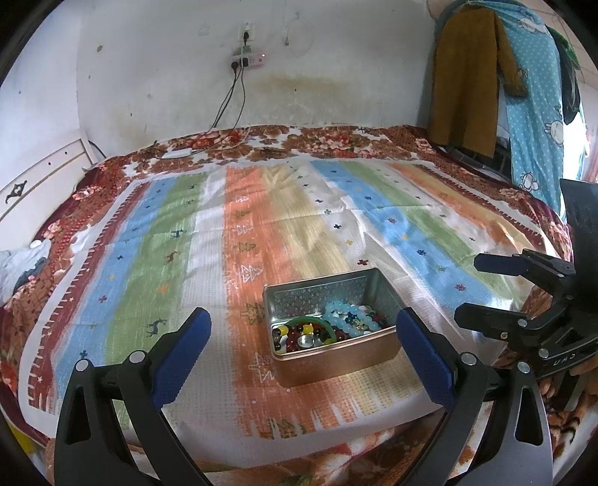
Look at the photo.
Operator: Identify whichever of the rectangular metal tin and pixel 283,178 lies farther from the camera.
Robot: pixel 283,178
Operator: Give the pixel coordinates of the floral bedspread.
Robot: 336,138
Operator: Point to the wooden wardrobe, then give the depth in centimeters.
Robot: can't see any wooden wardrobe
